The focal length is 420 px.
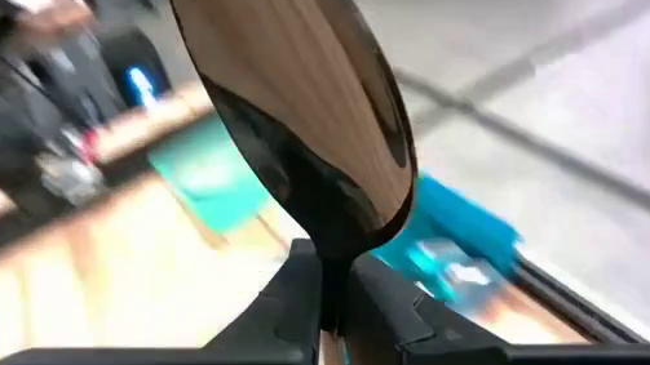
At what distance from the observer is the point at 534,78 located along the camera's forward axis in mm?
2051

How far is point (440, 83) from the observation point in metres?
2.15

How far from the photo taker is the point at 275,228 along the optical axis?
485 millimetres

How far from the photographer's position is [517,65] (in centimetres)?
215.6

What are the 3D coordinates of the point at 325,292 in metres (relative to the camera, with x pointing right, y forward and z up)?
(0.000, 0.092, -0.024)

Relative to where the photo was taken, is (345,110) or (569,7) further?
(569,7)

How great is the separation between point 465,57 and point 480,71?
0.16 m

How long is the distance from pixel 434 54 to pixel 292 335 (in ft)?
8.15

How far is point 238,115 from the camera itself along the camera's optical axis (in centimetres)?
8.1

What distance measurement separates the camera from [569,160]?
1.64 metres

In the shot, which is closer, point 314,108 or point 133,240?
point 314,108

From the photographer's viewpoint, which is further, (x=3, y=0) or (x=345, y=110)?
(x=3, y=0)

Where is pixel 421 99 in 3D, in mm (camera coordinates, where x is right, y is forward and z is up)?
(461, 2062, 397)

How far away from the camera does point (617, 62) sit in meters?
2.04

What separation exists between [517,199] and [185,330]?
140.0 cm

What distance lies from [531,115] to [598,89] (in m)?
0.34

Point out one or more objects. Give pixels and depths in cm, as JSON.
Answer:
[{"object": "dark spoon", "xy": [300, 103], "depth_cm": 7.9}]

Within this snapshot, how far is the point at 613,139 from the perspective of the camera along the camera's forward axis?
168.0 centimetres
